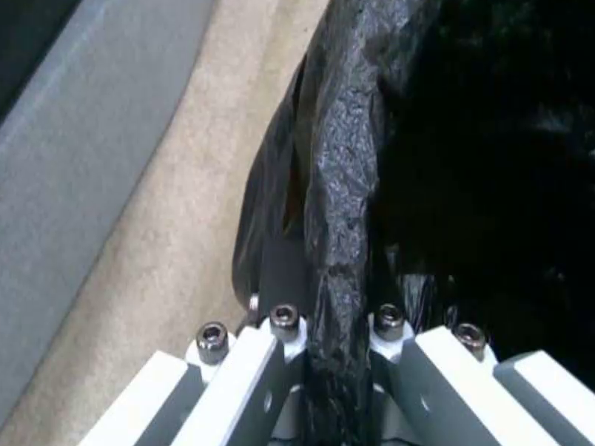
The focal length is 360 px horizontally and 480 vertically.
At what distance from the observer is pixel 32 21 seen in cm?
35.7

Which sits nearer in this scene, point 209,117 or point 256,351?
point 256,351

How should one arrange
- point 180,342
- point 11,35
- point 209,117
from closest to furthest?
point 11,35 < point 180,342 < point 209,117

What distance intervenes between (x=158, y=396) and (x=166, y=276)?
0.41 m

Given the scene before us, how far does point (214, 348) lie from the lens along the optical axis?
92 mm

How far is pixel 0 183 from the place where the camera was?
0.34 m

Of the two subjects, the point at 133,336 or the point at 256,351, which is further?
the point at 133,336

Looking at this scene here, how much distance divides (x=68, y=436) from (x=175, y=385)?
413 millimetres

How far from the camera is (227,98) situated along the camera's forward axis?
0.59 metres

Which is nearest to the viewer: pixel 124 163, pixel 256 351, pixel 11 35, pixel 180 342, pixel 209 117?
pixel 256 351

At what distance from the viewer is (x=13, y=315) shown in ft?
1.25

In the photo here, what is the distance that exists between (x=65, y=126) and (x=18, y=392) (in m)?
0.24

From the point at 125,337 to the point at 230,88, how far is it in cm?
33.6

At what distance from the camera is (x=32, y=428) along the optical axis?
0.40 metres

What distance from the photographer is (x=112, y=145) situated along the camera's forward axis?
474mm

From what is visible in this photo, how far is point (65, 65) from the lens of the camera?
0.39 m

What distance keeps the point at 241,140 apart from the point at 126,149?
16.2 cm

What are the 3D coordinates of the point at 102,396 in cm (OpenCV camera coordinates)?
(-22.3, 14.9, 40.4)

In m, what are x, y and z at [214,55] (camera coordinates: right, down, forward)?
(-0.149, -0.225, 0.644)

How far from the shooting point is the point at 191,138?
0.56 meters

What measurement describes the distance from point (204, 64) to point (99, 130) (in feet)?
0.79

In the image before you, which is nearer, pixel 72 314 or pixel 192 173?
pixel 72 314

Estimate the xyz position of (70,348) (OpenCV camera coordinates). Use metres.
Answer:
(-0.280, 0.116, 0.435)
